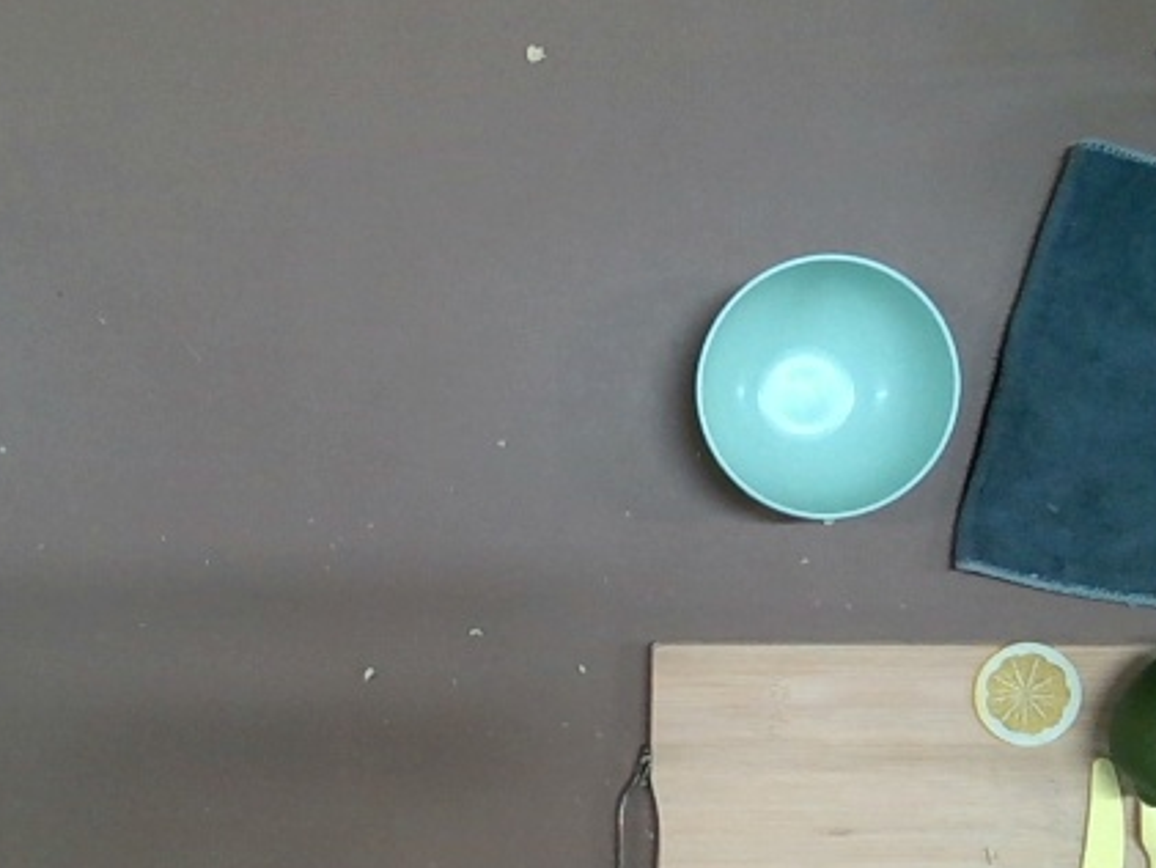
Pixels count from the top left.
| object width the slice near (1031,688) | 57 millimeters |
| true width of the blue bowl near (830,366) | 132 millimeters |
